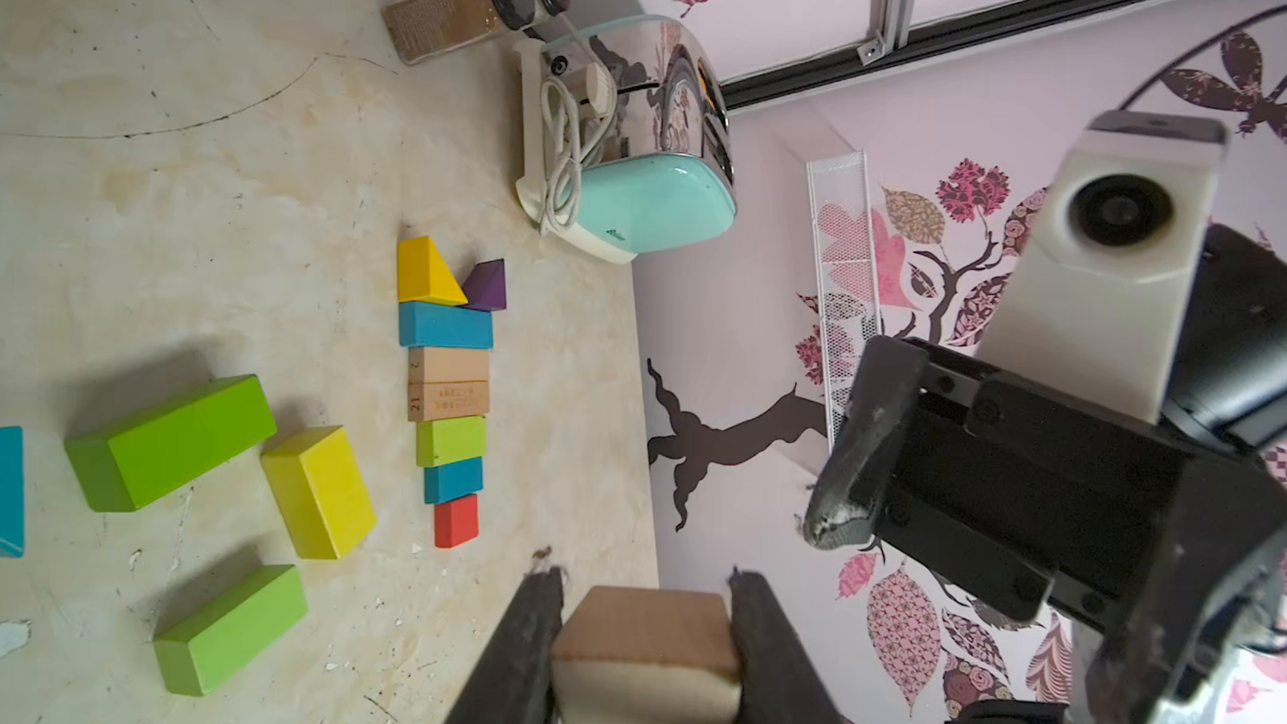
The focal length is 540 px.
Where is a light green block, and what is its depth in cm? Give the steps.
Position in the image: (214, 644)
Edge pixels: (213, 600), (252, 659)
Size in pixels = sqrt((252 - 213)^2 + (659 - 600)^2) = 71 px
Physical size ≈ 3.1 cm
Distance = focal length * physical size / size in pixels = 540 * 3.1 / 71 = 23.6 cm
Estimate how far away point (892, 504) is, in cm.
19.3
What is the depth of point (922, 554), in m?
0.186
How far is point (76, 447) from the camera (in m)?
0.209
